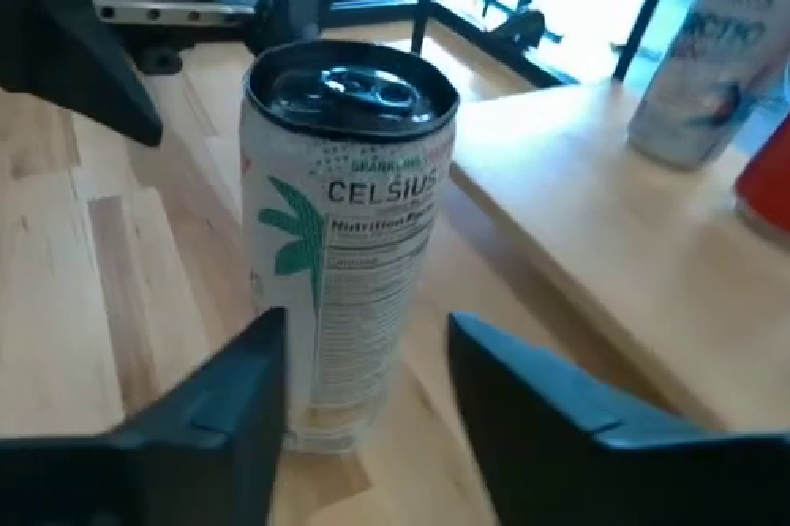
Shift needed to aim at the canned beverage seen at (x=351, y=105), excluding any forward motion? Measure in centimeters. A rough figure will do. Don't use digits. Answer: left: one centimetre, up: four centimetres
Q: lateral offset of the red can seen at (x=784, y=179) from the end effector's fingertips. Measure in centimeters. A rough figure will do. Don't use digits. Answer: right: twenty-two centimetres
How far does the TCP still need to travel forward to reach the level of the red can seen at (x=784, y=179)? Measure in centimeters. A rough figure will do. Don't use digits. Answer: fifteen centimetres
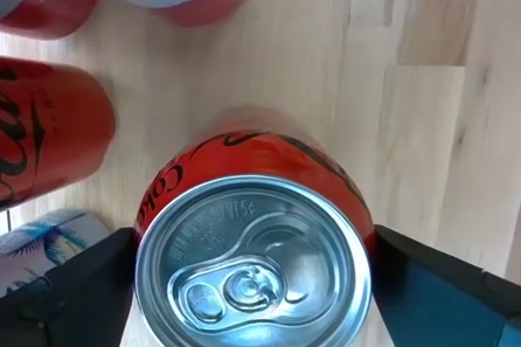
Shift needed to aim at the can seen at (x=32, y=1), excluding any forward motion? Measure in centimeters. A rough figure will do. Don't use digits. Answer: left: eight centimetres, up: seven centimetres
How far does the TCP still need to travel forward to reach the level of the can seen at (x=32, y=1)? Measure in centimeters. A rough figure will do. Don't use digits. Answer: seven centimetres
